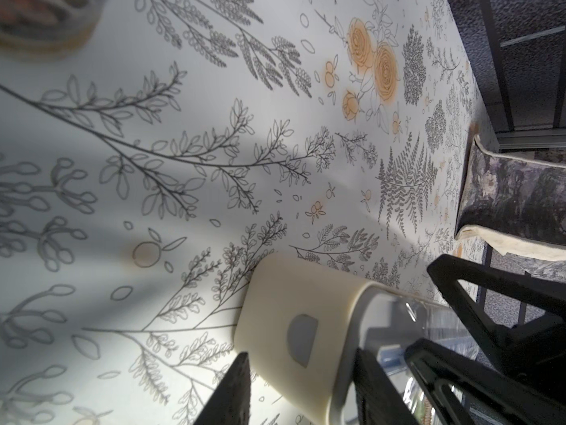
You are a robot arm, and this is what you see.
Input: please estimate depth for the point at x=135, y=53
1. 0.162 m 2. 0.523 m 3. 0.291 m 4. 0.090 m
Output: 4
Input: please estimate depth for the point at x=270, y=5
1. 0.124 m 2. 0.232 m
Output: 1
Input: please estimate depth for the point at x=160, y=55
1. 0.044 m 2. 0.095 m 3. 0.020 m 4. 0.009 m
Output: 2
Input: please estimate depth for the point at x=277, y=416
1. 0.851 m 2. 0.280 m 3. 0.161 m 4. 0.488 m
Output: 3
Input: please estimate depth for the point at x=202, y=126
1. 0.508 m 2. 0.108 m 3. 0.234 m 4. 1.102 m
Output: 2
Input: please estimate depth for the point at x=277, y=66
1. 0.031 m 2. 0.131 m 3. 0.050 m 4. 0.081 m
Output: 2
